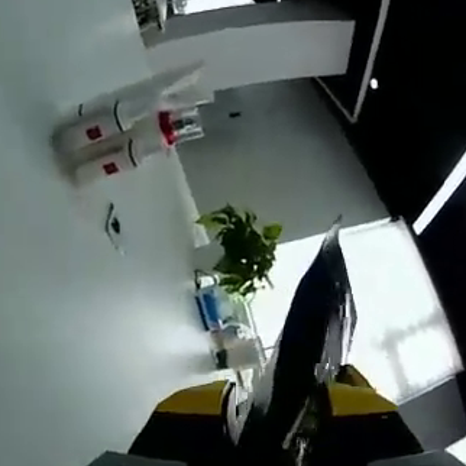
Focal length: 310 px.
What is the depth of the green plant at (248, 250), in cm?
131.9
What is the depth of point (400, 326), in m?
2.616
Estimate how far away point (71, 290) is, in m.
0.250
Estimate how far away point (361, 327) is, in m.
2.596
